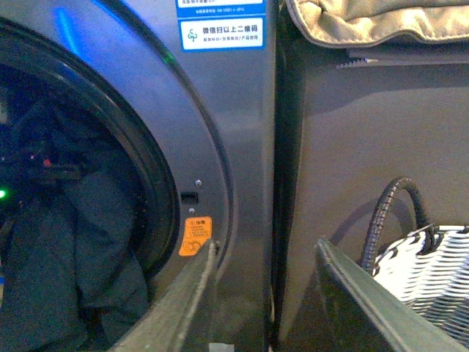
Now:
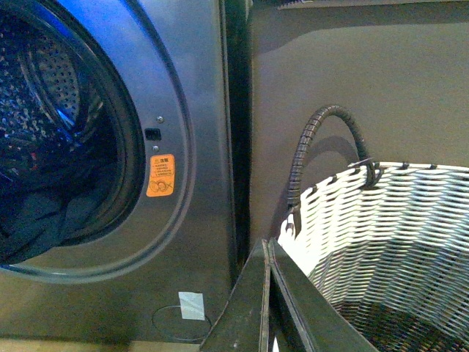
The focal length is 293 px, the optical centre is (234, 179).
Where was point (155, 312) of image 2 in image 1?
out of view
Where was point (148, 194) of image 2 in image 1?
[181, 253]
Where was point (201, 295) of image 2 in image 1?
[232, 346]
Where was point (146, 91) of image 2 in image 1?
[185, 155]
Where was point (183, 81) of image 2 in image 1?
[227, 146]
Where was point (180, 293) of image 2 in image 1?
[211, 344]
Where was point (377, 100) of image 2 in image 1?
[441, 162]
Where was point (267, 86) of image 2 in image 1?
[317, 148]
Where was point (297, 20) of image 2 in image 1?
[357, 80]
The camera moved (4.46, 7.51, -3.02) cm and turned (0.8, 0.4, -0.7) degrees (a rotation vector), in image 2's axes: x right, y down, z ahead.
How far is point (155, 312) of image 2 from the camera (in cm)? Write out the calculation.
In image 1: out of view, so can't triangulate
Depth by eye ~ 51.6 cm
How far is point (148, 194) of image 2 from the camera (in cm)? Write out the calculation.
In image 1: (181, 253)
Lens distortion: small
Without the rotation = (181, 253) rotated by (-0.8, -0.4, 0.7) degrees = (178, 257)
Disparity in y = 257 - 194 = 63 px
Pixels from centre = 257 - 179 = 78 px
Depth = (focal length * move down - pixels from centre * move ahead) / disparity = (293 * 7.51 - 78 * (-3.02)) / 63 = (2200.43 - (-235.56)) / 63 = 2435.99 / 63 = 38.7 cm
